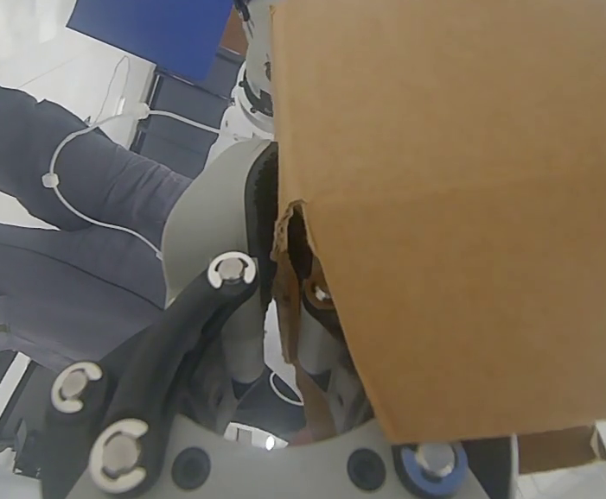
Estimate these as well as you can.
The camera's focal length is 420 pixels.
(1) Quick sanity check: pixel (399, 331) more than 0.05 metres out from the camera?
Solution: Yes.
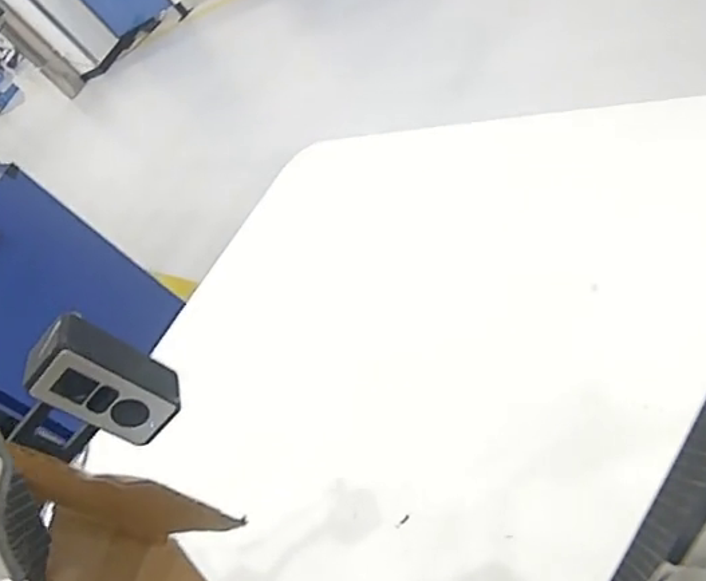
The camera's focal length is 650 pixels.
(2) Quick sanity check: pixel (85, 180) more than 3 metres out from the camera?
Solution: Yes.
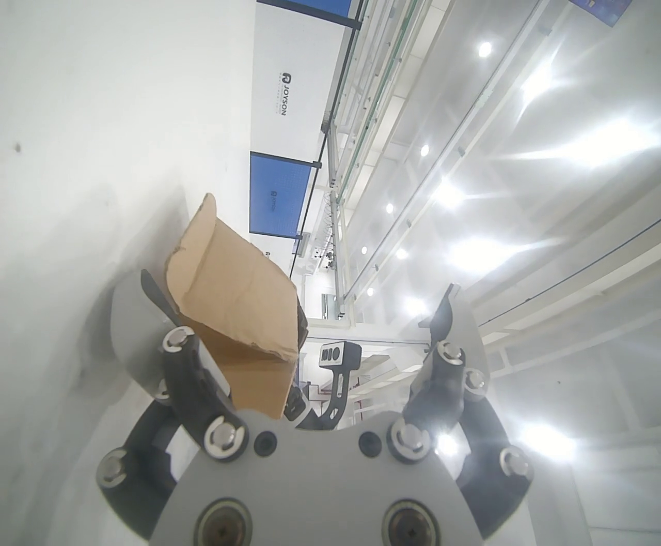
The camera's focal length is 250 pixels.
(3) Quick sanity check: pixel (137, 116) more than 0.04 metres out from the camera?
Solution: Yes.
